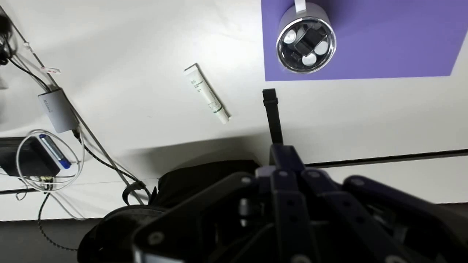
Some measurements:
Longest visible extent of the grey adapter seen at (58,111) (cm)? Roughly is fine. Roughly 10 cm.
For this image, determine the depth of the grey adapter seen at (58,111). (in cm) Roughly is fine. Roughly 65 cm.
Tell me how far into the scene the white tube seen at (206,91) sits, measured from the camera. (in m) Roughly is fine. Roughly 0.57 m.
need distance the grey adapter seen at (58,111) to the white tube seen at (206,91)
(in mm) Roughly 379 mm.
